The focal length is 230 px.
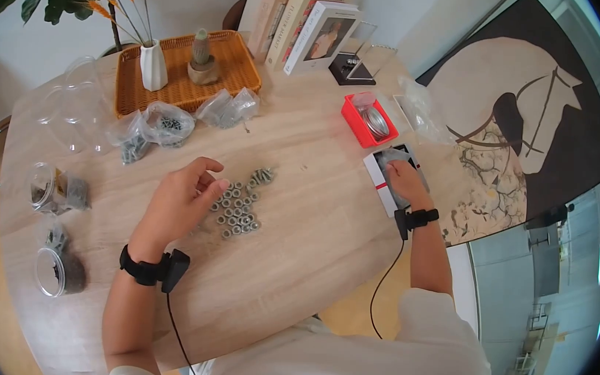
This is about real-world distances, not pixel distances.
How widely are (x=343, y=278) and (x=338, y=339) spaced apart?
0.505 ft

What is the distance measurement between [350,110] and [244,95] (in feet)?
0.914

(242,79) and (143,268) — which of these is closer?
(143,268)

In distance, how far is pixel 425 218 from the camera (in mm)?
423

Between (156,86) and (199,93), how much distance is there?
10.9cm

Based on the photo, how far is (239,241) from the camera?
1.312 feet

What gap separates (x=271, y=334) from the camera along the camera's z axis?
37.4 cm

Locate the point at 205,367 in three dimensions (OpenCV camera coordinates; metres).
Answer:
(-0.196, 0.393, 0.341)

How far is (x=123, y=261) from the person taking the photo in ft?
0.701

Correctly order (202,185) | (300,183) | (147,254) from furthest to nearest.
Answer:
(300,183), (202,185), (147,254)

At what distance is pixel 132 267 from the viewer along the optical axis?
21.6cm

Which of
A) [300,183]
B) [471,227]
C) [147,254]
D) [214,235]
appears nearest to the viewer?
[147,254]

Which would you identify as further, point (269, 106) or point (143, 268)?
point (269, 106)

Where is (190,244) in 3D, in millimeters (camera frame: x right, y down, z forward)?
(-192, 103, 358)

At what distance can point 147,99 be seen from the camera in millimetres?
398

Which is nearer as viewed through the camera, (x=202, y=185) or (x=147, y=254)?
(x=147, y=254)

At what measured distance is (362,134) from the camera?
1.848 feet

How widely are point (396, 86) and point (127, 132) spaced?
86.1 centimetres

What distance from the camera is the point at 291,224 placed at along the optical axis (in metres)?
0.451

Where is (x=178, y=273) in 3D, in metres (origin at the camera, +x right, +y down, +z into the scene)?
(-0.174, 0.127, 0.276)

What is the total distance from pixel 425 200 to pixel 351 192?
176mm

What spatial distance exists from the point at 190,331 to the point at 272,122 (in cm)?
48.3

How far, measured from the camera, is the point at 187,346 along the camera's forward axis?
0.983 feet
